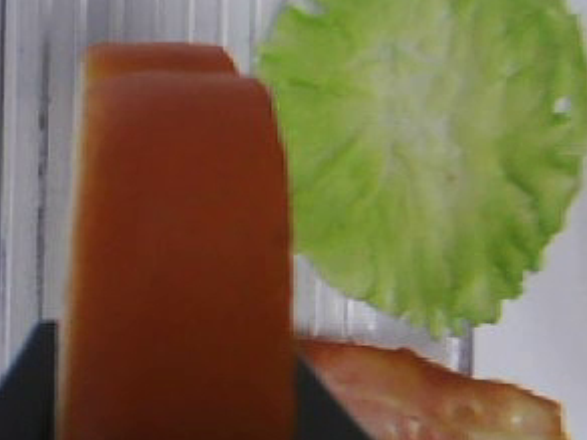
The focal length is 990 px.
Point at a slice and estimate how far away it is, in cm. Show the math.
Location: (177, 350)
Endpoints: (61, 348), (294, 355)
Span in pixels = √((294 − 61)² + (355 − 348)²) = 233 px
Physical span ≈ 2.0 cm
Distance = focal length × physical span / span in pixels = 990 × 2.0 / 233 = 8.5 cm
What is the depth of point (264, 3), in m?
0.31
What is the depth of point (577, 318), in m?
0.34
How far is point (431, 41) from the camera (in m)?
0.28
